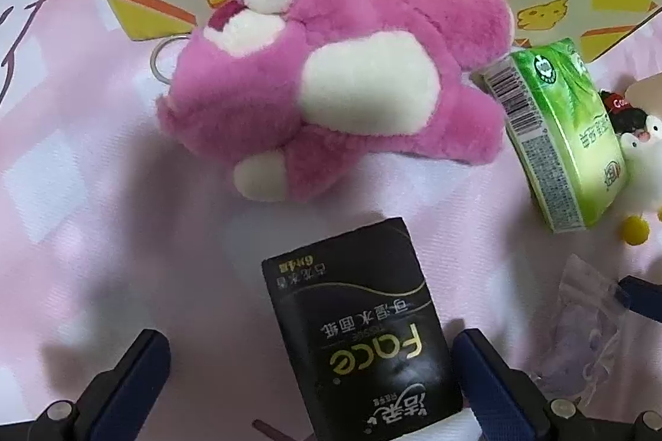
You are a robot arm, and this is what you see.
Scanning the photo from the right edge inward, does the black tissue pack at (358, 319) show up earlier than the green tissue pack at (564, 141)?
no
If the green tissue pack at (564, 141) rolls and bumps the black tissue pack at (358, 319), does the black tissue pack at (358, 319) get pushed right or left as the camera sees it?
left
If the photo were read like a map with north at the top, which of the black tissue pack at (358, 319) or the green tissue pack at (564, 141) would be further south?
the black tissue pack
